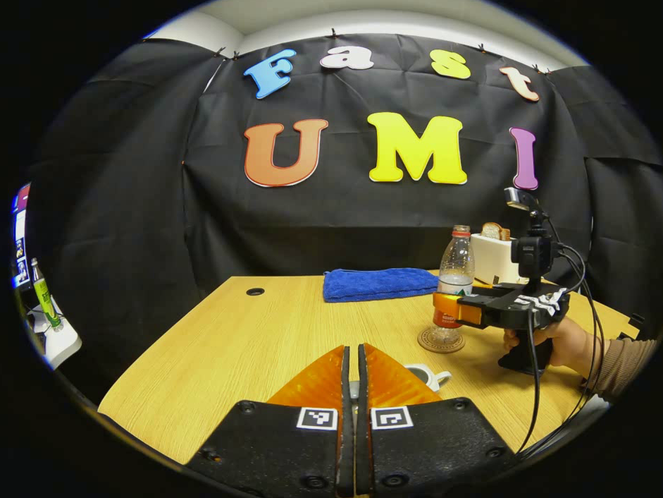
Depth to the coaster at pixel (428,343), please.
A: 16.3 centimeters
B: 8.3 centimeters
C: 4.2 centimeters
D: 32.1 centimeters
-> D
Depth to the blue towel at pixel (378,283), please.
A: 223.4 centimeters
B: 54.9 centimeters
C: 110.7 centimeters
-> B
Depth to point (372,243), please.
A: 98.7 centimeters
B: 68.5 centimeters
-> B
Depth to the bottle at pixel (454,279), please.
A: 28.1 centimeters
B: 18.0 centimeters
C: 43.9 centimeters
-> A
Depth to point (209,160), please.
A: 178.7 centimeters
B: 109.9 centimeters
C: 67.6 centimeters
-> C
